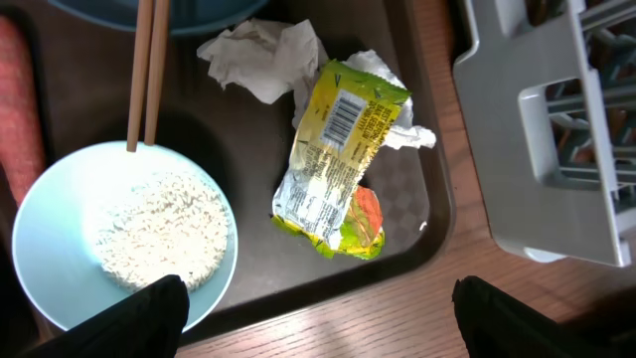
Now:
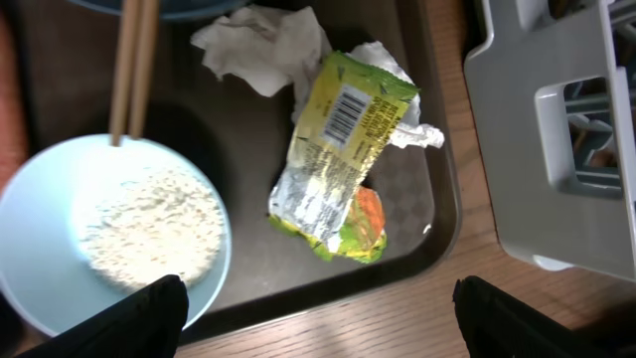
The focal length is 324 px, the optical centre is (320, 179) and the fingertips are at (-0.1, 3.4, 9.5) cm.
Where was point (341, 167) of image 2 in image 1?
[340, 167]
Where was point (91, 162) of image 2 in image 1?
[104, 168]
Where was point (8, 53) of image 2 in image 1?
[24, 67]
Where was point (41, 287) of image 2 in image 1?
[58, 289]
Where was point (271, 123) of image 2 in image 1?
[273, 128]
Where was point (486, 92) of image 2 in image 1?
[474, 95]
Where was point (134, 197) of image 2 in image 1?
[144, 201]
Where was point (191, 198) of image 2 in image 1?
[198, 201]
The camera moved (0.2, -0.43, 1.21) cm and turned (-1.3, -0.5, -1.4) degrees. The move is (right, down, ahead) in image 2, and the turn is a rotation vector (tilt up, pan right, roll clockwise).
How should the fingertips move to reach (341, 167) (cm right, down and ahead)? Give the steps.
In image 1: (340, 167)
Lens distortion: small
With the camera's turn undone = (340, 167) rotated by (1.3, 0.5, 1.4) degrees = (343, 160)
Shift in y = 160 - 167 = -7 px, too small to triangulate
Depth ≈ 18.1 cm
Right of the camera = (x - centre x) × depth / focal length = (341 - 320) × 18.1 / 324 = 1.2 cm
Down from the camera = (y - centre y) × depth / focal length = (167 - 179) × 18.1 / 324 = -0.7 cm
From the fingertips = (right, down, depth) - fingertips = (1.2, -0.7, 18.1) - (-0.1, 3.4, 9.5) = (1.3, -4.1, 8.6) cm
Would closing now pinch that exact spot? no
